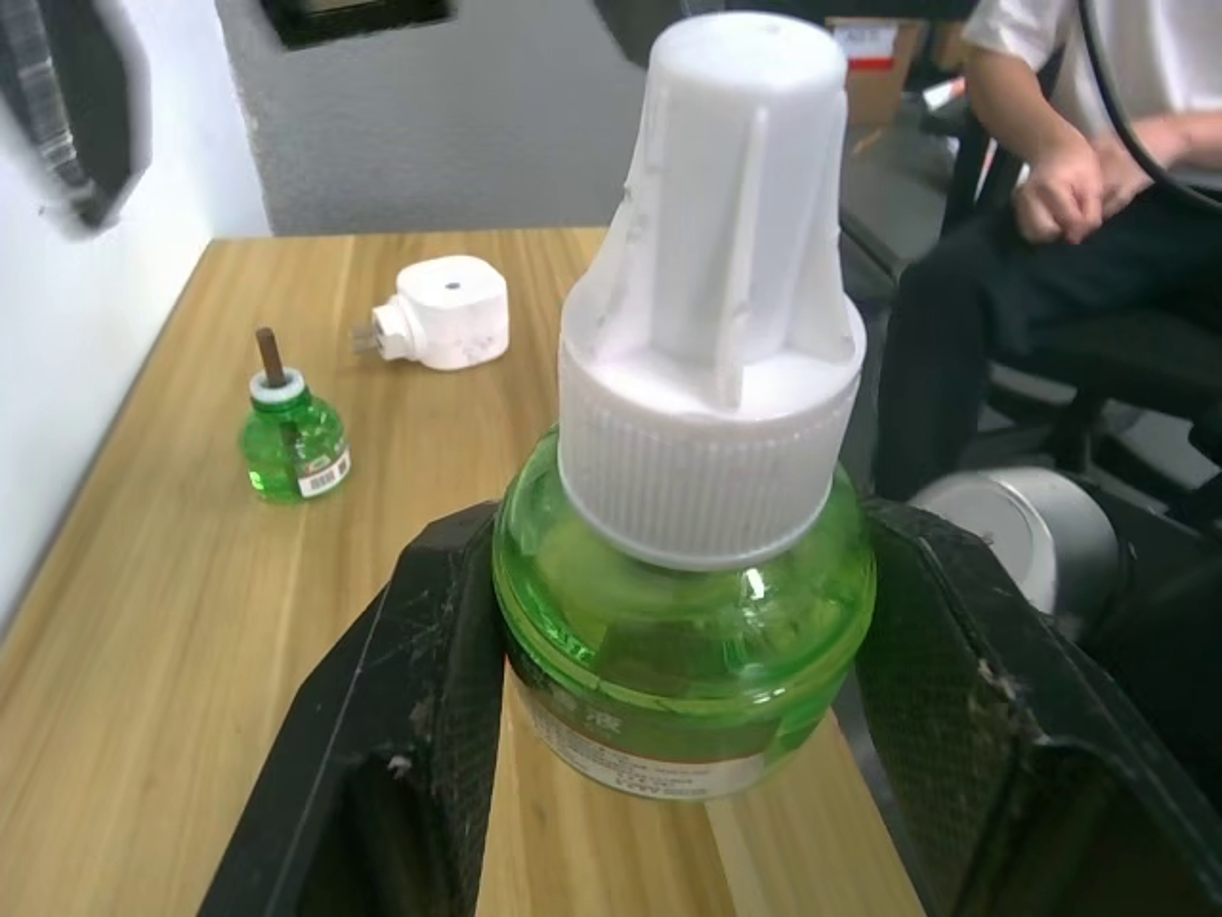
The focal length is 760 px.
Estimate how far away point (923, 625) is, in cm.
7.1
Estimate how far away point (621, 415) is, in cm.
6.0
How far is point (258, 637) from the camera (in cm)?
27.5
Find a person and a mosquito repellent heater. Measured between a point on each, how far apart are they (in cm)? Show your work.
Person: at (1068, 172), depth ≈ 84.3 cm
Mosquito repellent heater: at (443, 312), depth ≈ 39.0 cm
Gap across the image ≈ 65.0 cm
Depth gap = 84.3 - 39.0 = 45.3 cm
Total distance = √(gap across the image² + depth gap²) = √(65.0² + 45.3²) = 79.2 cm
